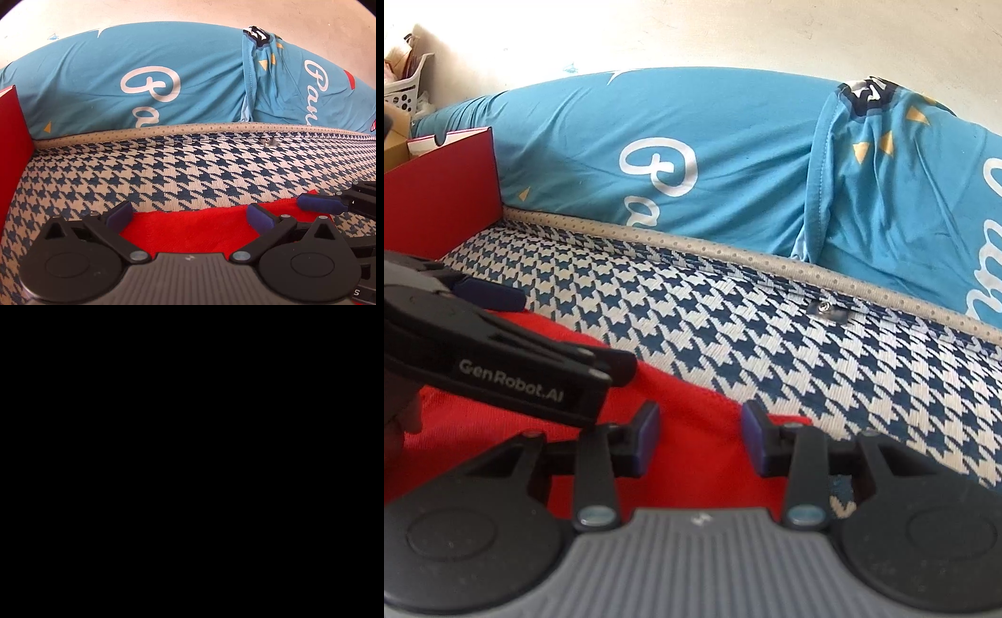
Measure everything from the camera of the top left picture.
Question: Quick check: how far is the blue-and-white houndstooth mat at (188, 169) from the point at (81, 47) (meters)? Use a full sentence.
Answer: The straight-line distance between the blue-and-white houndstooth mat at (188, 169) and the point at (81, 47) is 0.240 m.

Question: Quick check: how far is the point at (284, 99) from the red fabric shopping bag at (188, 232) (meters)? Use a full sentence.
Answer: The straight-line distance between the point at (284, 99) and the red fabric shopping bag at (188, 232) is 0.269 m.

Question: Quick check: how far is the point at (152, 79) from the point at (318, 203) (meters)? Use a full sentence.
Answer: The straight-line distance between the point at (152, 79) and the point at (318, 203) is 0.252 m.

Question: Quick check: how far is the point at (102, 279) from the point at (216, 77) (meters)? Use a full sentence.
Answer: The straight-line distance between the point at (102, 279) and the point at (216, 77) is 0.258 m.

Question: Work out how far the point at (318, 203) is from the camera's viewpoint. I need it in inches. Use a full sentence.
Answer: The camera is separated from the point at (318, 203) by 5.2 in.

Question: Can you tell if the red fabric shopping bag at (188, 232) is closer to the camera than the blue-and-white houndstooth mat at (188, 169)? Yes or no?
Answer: Yes.

